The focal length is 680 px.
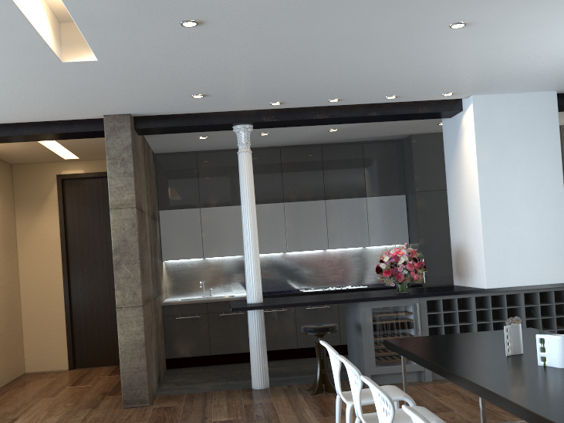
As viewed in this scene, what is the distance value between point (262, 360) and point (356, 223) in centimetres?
317

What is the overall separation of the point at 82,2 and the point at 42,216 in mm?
6282

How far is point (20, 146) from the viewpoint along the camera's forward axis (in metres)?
8.38

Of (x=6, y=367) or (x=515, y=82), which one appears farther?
(x=6, y=367)

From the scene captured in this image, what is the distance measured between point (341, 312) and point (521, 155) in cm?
329

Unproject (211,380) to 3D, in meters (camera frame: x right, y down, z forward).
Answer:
(-0.84, 2.03, 8.11)

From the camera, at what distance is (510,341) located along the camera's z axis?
13.9 feet

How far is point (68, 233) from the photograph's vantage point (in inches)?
387

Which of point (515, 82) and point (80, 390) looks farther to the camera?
point (80, 390)

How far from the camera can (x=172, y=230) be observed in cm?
965

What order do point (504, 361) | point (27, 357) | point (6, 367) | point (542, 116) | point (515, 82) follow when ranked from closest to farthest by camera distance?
point (504, 361), point (515, 82), point (542, 116), point (6, 367), point (27, 357)

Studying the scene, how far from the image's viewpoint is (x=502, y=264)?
731 centimetres

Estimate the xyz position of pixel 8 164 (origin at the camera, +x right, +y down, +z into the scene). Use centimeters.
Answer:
(-385, -66, 957)

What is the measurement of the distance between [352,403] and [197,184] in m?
5.72

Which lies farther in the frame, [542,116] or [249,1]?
[542,116]

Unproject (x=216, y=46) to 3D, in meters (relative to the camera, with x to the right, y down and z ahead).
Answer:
(-0.48, -1.20, 5.04)

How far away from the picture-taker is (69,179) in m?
9.89

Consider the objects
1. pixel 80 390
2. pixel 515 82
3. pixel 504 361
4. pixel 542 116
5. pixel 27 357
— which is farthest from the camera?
pixel 27 357

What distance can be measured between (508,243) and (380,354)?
180 centimetres

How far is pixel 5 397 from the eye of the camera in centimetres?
786

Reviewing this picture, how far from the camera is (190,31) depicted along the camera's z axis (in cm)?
466

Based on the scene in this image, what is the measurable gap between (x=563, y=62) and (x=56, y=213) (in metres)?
6.85

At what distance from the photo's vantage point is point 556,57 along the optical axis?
6.10m
